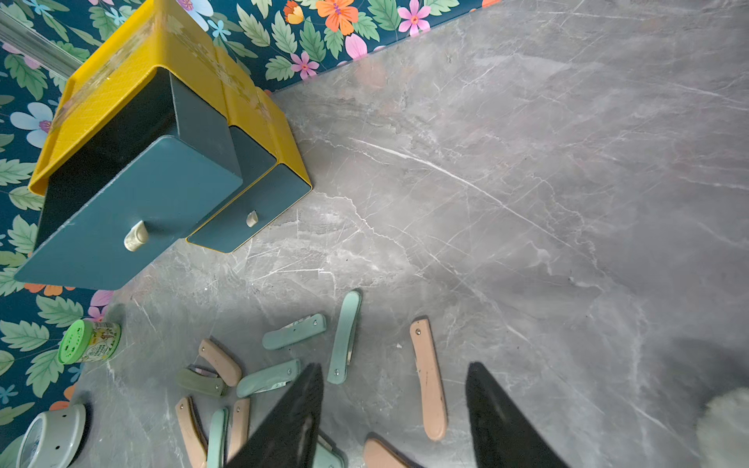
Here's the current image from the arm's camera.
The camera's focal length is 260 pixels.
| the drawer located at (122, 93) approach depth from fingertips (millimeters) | 202 |
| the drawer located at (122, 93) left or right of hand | left |
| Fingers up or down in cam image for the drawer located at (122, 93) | up |
